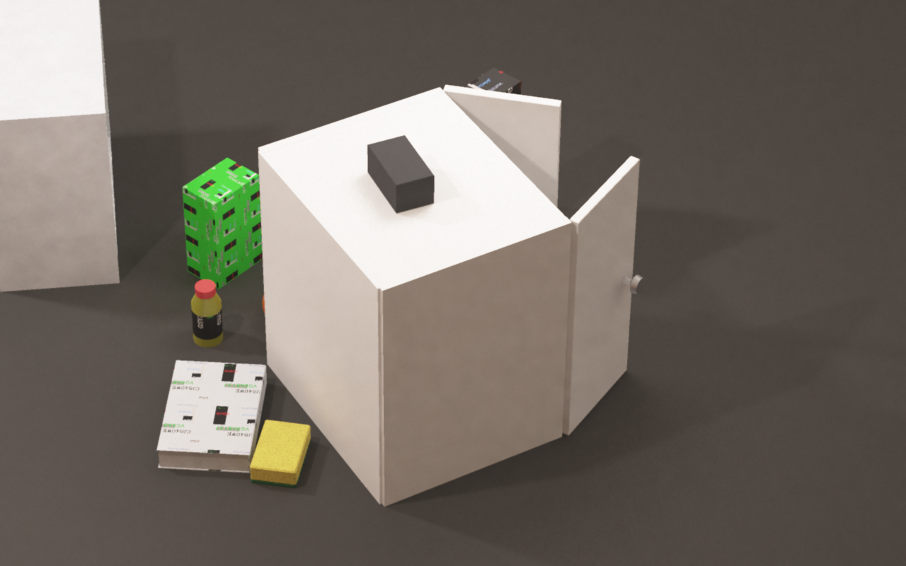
(1) distance camera the box at (400, 174)
Solution: 392 centimetres
(2) What's the camera depth reading for the spot at pixel (180, 380)?
Solution: 420 centimetres
(3) Could you estimate how far the book at (212, 417) is from the camera?
Solution: 414 centimetres
(4) In this photo, does the bottle at (207, 315) lie less than 800 centimetres from the point the shot was taken from? Return a boolean.
Solution: true
(5) Estimate the camera's range to the spot at pixel (803, 341).
Solution: 434 centimetres
(6) Camera-to-spot at pixel (492, 239) range?
Solution: 389 centimetres
